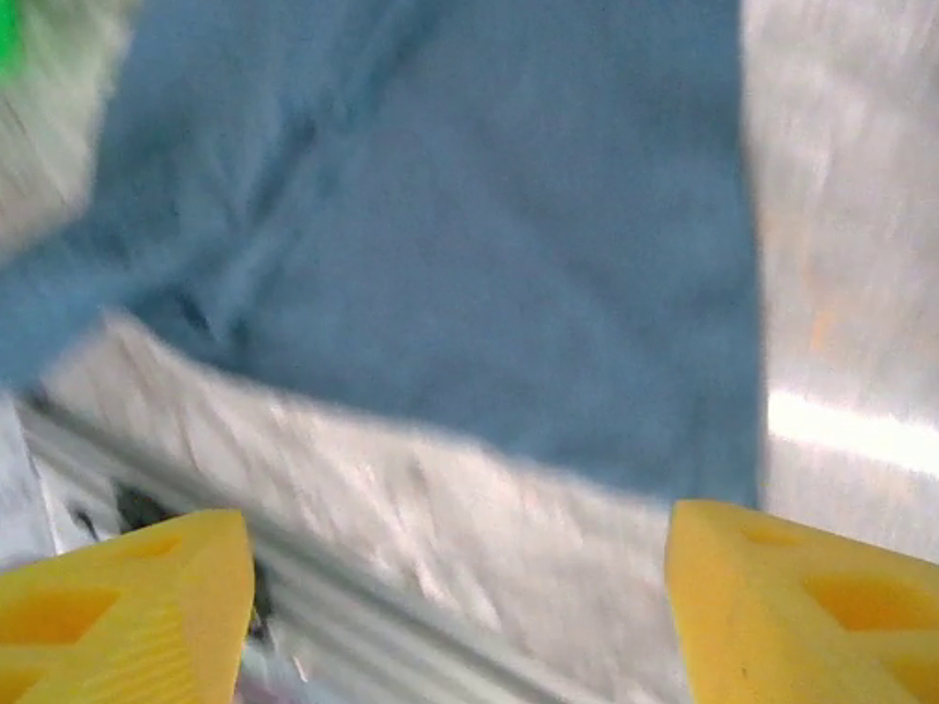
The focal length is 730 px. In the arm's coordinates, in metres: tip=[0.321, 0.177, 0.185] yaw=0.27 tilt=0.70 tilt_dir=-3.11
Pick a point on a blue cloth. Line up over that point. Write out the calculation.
Blue cloth: at (422, 179)
Spot straight below the gripper: (809, 249)
Offset right in the picture ≈ -0.149 m
Offset up in the picture ≈ 0.009 m
Picture right, in the arm's axes = (cos(yaw), sin(yaw)) = (cos(0.27), sin(0.27)) = (0.964, 0.267)
Picture up, in the arm's axes = (-sin(yaw), cos(yaw)) = (-0.267, 0.964)
Move = offset right × picture right + offset up × picture up = -0.149 × (0.964, 0.267) + 0.009 × (-0.267, 0.964) = (-0.146, -0.031) m
Target = tip + move = (0.321, 0.177) + (-0.146, -0.031) = (0.175, 0.146) m
Distance to move = √((-0.146)² + (-0.031)²) = 0.149 m
Lined up before moving (within 0.02 m)? 0.149 ≥ 0.02, so no
